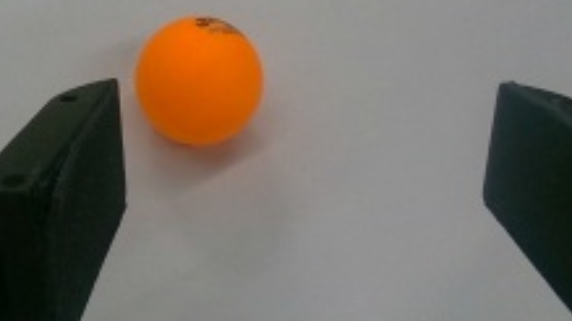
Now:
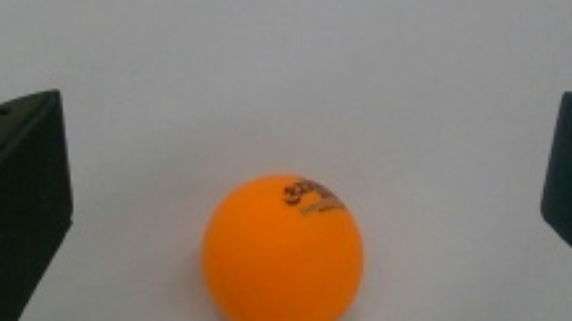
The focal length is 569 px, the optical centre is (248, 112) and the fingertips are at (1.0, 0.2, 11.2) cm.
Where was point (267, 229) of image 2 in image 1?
[182, 45]
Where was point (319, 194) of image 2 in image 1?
[224, 24]
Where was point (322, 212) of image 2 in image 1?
[225, 34]
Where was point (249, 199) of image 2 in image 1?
[170, 32]
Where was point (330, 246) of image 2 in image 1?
[232, 58]
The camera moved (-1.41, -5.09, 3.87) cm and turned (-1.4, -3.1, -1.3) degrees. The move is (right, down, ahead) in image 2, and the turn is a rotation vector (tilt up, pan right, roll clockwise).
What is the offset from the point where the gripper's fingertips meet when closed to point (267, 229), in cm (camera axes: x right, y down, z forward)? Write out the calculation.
In image 1: (182, 45)
Lens distortion: small
With the camera's turn undone = (182, 45) rotated by (1.4, 3.1, 1.3) degrees = (215, 30)
Parallax in y = 30 - 229 = -199 px
Pixels from centre = 30 - 112 = -82 px
Depth = (focal length × move down - pixels from centre × move ahead) / parallax = (569 × (-5.09) - (-82) × 3.87) / (-199) = (-2896.21 - (-317.34)) / (-199) = -2578.87 / (-199) = 13.0 cm
Right of the camera = (x - centre x) × depth / focal length = (267 - 248) × 13.0 / 569 = 0.4 cm
Down from the camera = (y - centre y) × depth / focal length = (229 - 112) × 13.0 / 569 = 2.7 cm
From the fingertips = (right, down, depth) - fingertips = (0.4, 2.7, 13.0) - (1.0, 0.2, 11.2) = (-0.6, 2.5, 1.8) cm
Between the fingers? no
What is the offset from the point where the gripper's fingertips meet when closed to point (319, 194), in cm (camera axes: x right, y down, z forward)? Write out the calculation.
In image 1: (224, 24)
Lens distortion: small
With the camera's turn undone = (224, 24) rotated by (1.4, 3.1, 1.3) degrees = (257, 10)
Parallax in y = 10 - 194 = -184 px
Pixels from centre = 10 - 112 = -102 px
Depth = (focal length × move down - pixels from centre × move ahead) / parallax = (569 × (-5.09) - (-102) × 3.87) / (-184) = (-2896.21 - (-394.74)) / (-184) = -2501.47 / (-184) = 13.6 cm
Right of the camera = (x - centre x) × depth / focal length = (319 - 248) × 13.6 / 569 = 1.7 cm
Down from the camera = (y - centre y) × depth / focal length = (194 - 112) × 13.6 / 569 = 2.0 cm
From the fingertips = (right, down, depth) - fingertips = (1.7, 2.0, 13.6) - (1.0, 0.2, 11.2) = (0.7, 1.8, 2.4) cm
Between the fingers? no
